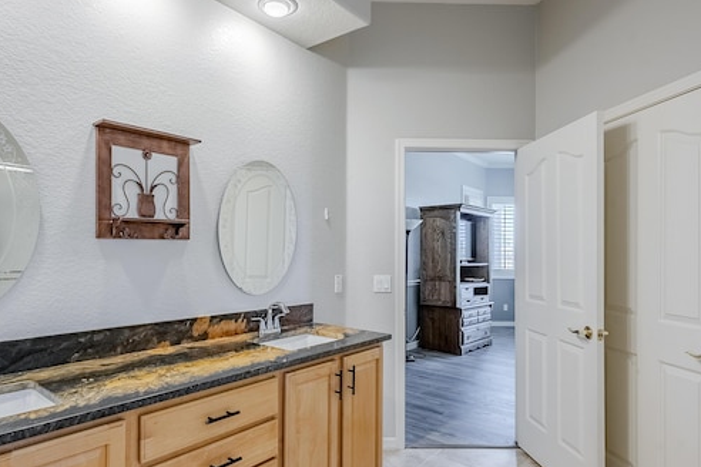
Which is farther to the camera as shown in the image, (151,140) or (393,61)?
(393,61)

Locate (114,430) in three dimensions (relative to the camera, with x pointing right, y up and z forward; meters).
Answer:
(-0.69, -0.58, 1.23)

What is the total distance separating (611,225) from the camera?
102 inches

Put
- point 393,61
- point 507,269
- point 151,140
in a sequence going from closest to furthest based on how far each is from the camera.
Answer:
point 151,140
point 393,61
point 507,269

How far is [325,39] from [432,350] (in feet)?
15.1

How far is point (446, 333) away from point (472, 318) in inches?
17.6

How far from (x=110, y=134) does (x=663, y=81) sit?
2563 mm

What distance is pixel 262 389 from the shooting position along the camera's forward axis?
172 centimetres

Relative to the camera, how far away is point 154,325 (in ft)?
6.32

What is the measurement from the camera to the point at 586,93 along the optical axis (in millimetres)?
2852

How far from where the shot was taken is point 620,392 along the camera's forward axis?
2.52 metres

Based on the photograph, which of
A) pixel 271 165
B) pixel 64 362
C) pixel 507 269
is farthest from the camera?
pixel 507 269

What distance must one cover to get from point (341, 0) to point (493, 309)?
6.83 metres

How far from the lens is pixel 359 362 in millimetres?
2242

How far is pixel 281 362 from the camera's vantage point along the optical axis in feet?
5.84

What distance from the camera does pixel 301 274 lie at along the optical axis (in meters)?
2.76

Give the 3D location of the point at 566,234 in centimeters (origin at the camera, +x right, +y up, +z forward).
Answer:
(122, -1, 268)

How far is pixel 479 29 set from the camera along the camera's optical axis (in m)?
3.33

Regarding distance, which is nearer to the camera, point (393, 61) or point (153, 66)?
point (153, 66)

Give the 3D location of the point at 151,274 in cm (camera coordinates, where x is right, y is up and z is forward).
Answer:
(-90, -18, 195)

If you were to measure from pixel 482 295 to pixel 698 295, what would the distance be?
180 inches

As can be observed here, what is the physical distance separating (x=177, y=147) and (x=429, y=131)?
185 centimetres

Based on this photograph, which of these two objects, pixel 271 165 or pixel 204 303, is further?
pixel 271 165
